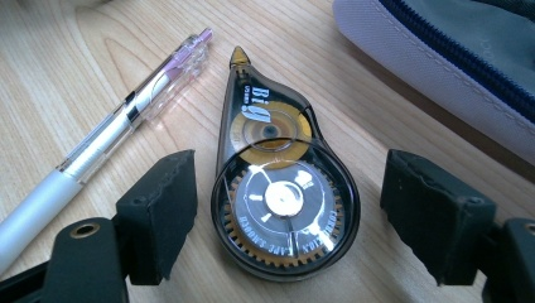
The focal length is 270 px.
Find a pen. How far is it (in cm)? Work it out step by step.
Pixel: (42, 205)
Edge pixels: (89, 135), (109, 155)
Span in pixels = sqrt((109 - 89)**2 + (155 - 135)**2) = 28 px
True span ~ 1.1 cm
Depth = focal length * true span / span in pixels = 270 * 1.1 / 28 = 10.6 cm
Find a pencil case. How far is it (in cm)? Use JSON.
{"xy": [453, 46], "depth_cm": 8.6}
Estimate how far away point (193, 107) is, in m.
0.126
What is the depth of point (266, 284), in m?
0.090
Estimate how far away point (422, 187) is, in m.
0.071
